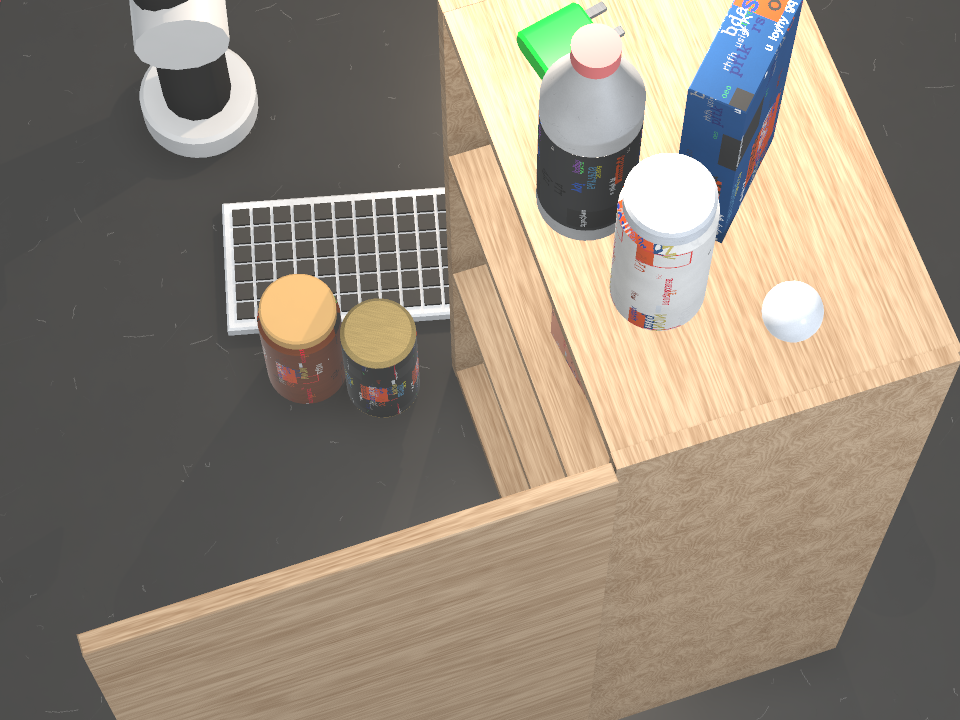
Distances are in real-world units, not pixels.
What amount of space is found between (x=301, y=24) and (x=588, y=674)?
78.2cm

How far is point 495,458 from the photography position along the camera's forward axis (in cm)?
222.4

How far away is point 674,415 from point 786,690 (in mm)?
650

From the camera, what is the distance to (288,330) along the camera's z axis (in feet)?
7.017

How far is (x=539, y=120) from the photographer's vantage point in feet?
5.000

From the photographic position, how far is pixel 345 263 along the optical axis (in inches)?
90.35

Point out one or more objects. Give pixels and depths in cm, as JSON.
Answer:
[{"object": "bottle", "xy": [588, 134], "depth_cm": 148.9}, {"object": "jar", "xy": [301, 338], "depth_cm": 213.6}]

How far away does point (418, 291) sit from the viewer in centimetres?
228.3

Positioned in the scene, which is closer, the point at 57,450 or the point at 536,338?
the point at 536,338

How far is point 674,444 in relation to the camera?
1561mm

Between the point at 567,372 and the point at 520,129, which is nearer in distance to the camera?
the point at 520,129

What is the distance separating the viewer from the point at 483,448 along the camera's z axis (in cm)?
223.3

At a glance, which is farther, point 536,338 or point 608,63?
point 536,338

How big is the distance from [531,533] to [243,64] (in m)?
0.902

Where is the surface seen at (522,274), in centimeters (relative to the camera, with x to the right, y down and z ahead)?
(3.1, -6.3, 183.7)

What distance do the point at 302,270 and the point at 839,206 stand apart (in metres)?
0.776

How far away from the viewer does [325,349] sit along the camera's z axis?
2160 millimetres

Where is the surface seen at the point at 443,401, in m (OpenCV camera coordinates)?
(-0.033, 0.038, 2.259)
